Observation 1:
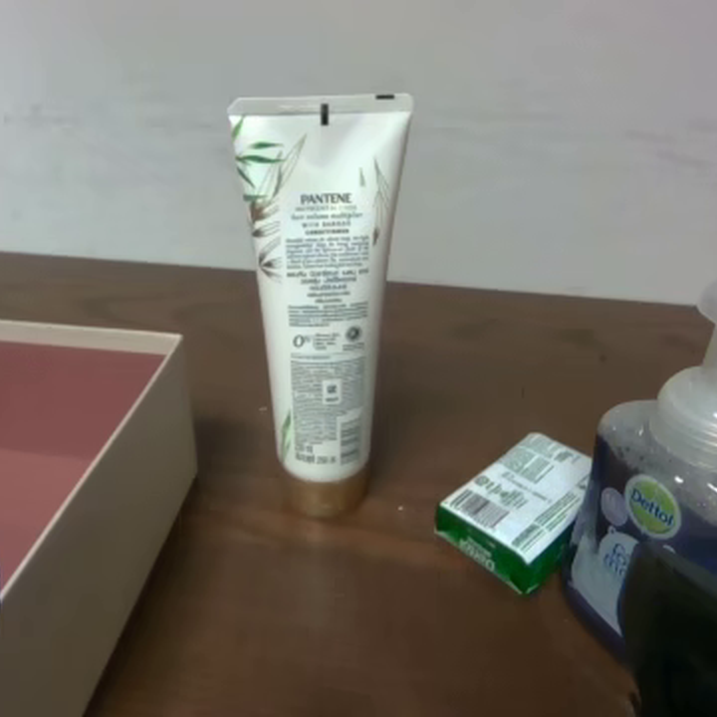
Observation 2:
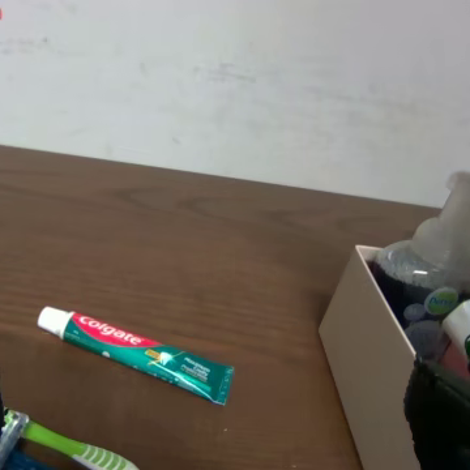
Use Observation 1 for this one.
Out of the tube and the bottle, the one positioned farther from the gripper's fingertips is the tube.
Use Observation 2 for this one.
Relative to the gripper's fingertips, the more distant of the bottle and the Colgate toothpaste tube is the bottle.
